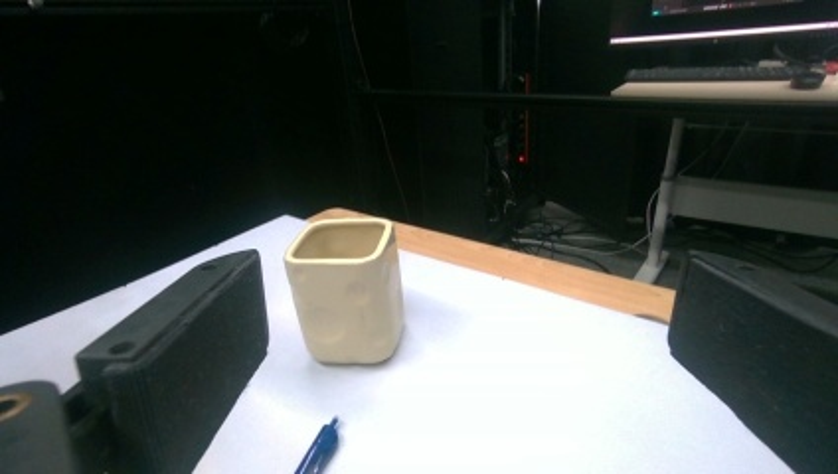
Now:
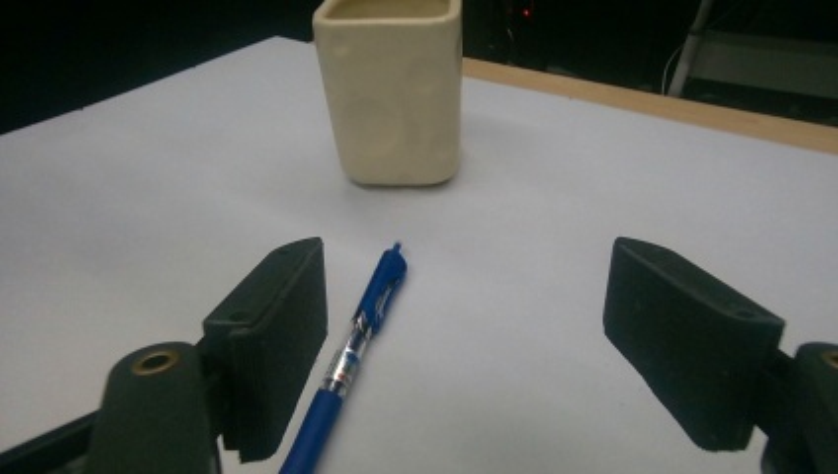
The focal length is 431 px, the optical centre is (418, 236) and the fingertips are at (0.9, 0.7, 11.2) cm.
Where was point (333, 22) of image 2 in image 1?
[294, 260]
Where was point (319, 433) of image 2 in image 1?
out of view
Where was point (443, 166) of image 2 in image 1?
[380, 351]
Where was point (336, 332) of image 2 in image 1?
out of view
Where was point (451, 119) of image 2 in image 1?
[384, 318]
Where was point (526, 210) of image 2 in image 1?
[442, 386]
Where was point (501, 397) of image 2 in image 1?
out of view
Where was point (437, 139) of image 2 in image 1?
[373, 333]
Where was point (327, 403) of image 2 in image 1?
out of view
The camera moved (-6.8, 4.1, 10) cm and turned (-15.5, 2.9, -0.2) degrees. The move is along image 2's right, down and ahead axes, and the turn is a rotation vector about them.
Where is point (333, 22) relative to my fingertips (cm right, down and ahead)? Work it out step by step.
In image 1: (294, 260)
Lens distortion: small
Without the rotation = (294, 260) rotated by (15.5, -2.9, 0.2) degrees = (267, 141)
Disparity in y = 141 - 22 = 119 px
Pixels from centre = 141 - 236 = -95 px
Depth = (focal length * move down - pixels from centre * move ahead) / disparity = (431 * 4.1 - (-95) * 10) / 119 = (1767.1 - (-950)) / 119 = 2717.1 / 119 = 22.8 cm
Right of the camera: about -4.6 cm
Down from the camera: about -11.4 cm
Offset = (right, down, depth) - fingertips = (-4.6, -11.4, 22.8) - (0.9, 0.7, 11.2) = (-5.5, -12.1, 11.6) cm
Would the fingertips close on that exact spot? no
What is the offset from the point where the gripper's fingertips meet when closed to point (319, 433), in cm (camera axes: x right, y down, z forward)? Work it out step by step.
In image 1: out of view, so can't triangulate
Depth by eye: about 16.1 cm
Right of the camera = (x - centre x) * depth / focal length = (319 - 418) * 16.1 / 431 = -3.7 cm
Down from the camera = (y - centre y) * depth / focal length = (433 - 236) * 16.1 / 431 = 7.4 cm
Offset = (right, down, depth) - fingertips = (-3.7, 7.4, 16.1) - (0.9, 0.7, 11.2) = (-4.6, 6.7, 4.9) cm
Would the fingertips close on that exact spot? no
